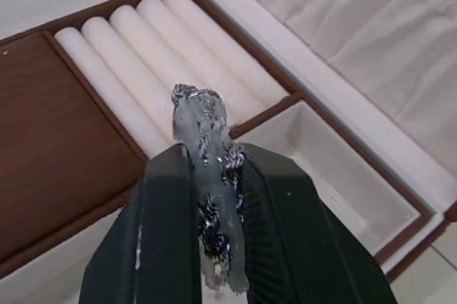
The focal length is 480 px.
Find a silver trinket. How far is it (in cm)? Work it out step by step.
Position in the image: (203, 147)
Edges: (197, 87), (239, 293)
Span in pixels = sqrt((239 - 197)**2 + (293 - 87)**2) = 210 px
Physical span ~ 4.3 cm
Depth = focal length * physical span / span in pixels = 480 * 4.3 / 210 = 9.8 cm
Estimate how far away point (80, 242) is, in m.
0.152
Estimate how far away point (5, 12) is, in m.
0.252
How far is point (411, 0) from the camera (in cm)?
18.2
